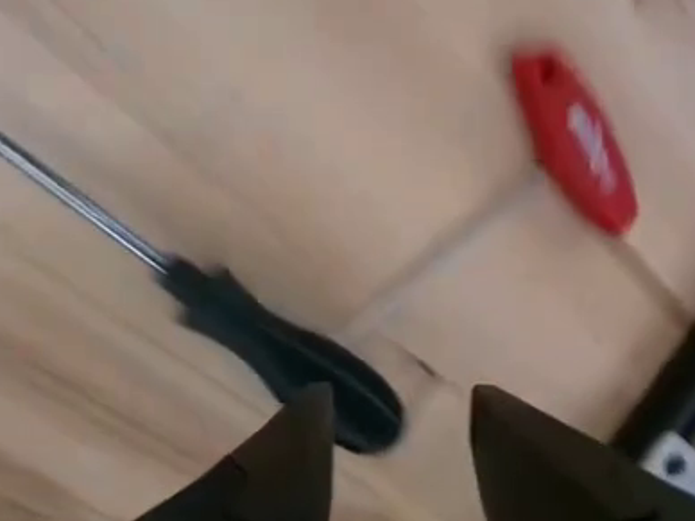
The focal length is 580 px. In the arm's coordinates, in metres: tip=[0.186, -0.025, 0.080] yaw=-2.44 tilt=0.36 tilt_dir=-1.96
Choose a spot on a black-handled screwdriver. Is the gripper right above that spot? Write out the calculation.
Black-handled screwdriver: at (287, 353)
Where the gripper would land: (310, 327)
Error right in the image: about -0.008 m
Error up in the image: about -0.006 m
Image right, in the arm's axes = (cos(yaw), sin(yaw)) = (cos(-2.44), sin(-2.44)) = (-0.764, -0.645)
Image up, in the arm's axes = (-sin(yaw), cos(yaw)) = (0.645, -0.764)
Move = error right * image right + error up * image up = -0.008 * (-0.764, -0.645) + (-0.006) * (0.645, -0.764) = (0.002, 0.010) m
Goal = tip + move = (0.186, -0.025) + (0.002, 0.010) = (0.188, -0.015) m
Distance to move = sqrt(0.002^2 + 0.010^2) = 0.010 m
Lined up (within 0.02 m)? 0.010 < 0.02, so yes
